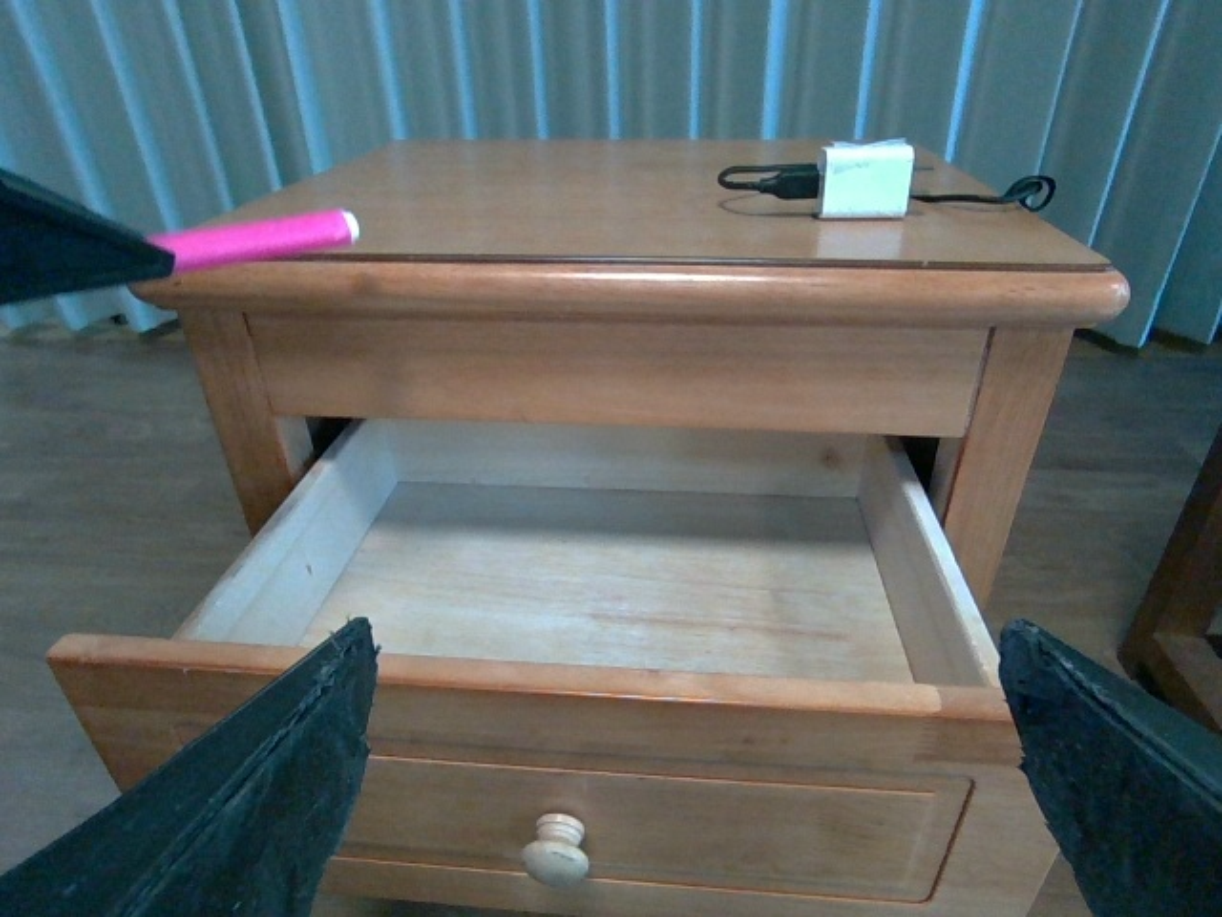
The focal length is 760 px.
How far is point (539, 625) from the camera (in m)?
0.423
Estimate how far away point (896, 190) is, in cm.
41.2
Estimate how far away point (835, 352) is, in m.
0.373
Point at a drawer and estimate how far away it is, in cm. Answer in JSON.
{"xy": [707, 644], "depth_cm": 40.6}
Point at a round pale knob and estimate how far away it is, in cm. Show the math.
Location: (554, 858)
Endpoints: (522, 855), (578, 847)
Size in the image = √((578 - 522)² + (855 - 847)²) = 57 px
True size ≈ 2.1 cm
Depth = focal length × true size / size in the image = 760 × 2.1 / 57 = 28.0 cm
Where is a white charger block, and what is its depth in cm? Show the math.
Location: (867, 176)
Endpoints: (821, 179), (909, 179)
Size in the image = 909 - 821 = 88 px
True size ≈ 4.7 cm
Depth = focal length × true size / size in the image = 760 × 4.7 / 88 = 40.6 cm
